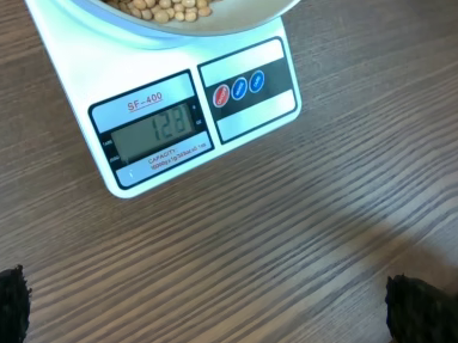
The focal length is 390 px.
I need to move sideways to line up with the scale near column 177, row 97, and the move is 25 mm left.
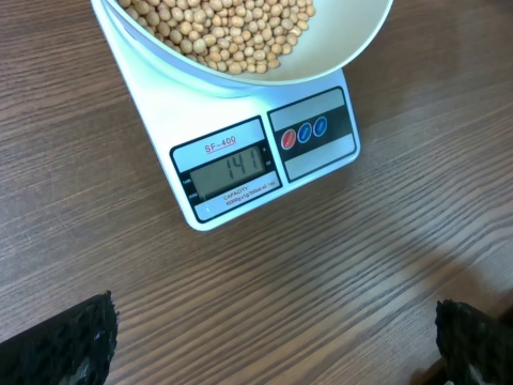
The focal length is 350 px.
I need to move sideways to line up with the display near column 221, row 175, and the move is 44 mm left.
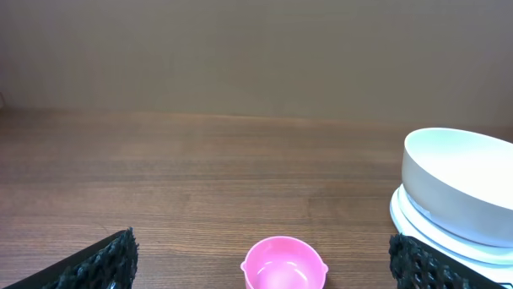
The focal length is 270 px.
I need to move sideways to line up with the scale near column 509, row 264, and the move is 241 mm right.
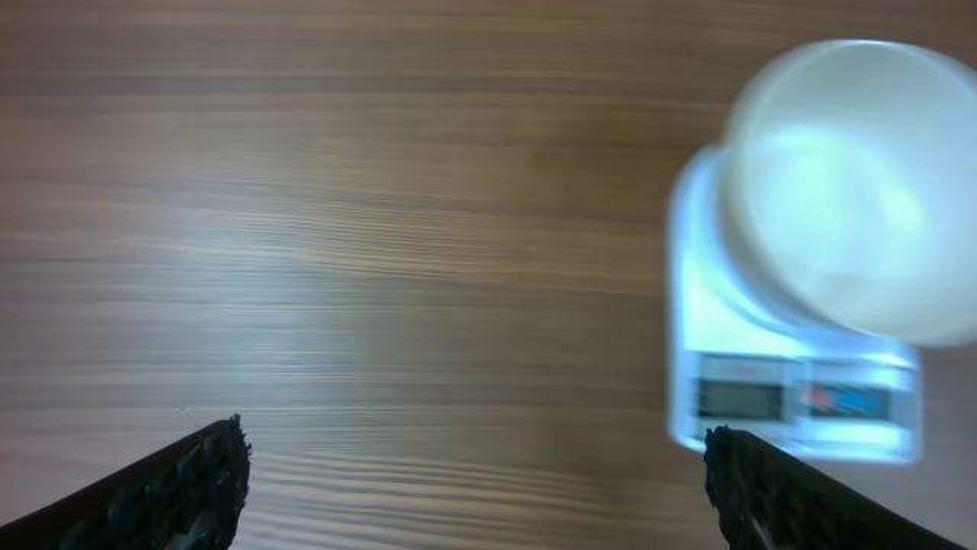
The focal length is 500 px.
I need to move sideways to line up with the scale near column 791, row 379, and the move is 194 mm right.
